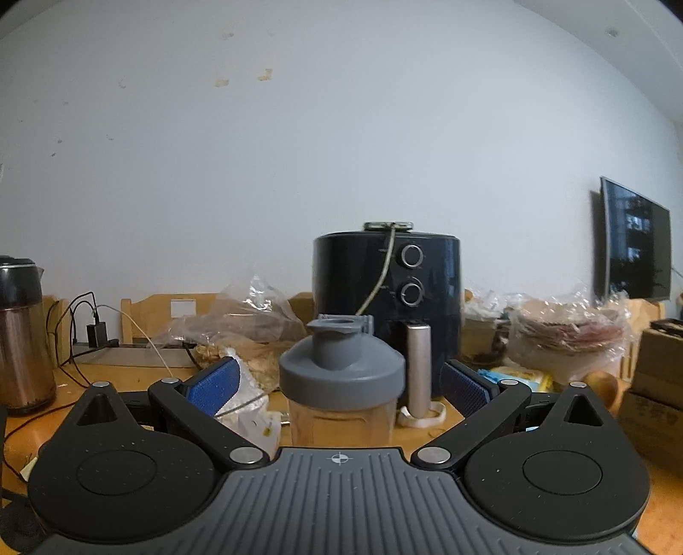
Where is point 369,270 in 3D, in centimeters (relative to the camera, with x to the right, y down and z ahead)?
(4.5, -2.6, 47.0)

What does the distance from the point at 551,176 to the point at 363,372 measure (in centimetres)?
129.3

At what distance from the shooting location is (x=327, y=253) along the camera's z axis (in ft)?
1.668

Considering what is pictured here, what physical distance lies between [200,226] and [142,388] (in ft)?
1.614

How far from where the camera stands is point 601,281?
1.087 metres

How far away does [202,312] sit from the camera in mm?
831

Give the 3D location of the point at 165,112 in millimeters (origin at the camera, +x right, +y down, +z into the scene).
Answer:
(-549, -557, 789)

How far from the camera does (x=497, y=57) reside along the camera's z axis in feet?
3.113

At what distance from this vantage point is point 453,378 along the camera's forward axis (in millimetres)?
123

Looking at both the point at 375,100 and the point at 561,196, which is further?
the point at 561,196

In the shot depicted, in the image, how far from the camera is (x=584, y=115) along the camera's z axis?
1.042 metres

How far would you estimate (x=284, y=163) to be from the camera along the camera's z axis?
34.31 inches

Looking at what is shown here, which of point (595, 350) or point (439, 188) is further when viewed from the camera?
point (439, 188)

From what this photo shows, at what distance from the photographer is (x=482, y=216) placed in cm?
98.9

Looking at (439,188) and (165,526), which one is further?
(439,188)

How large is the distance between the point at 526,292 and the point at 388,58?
3.236 ft

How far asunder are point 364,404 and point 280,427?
251mm
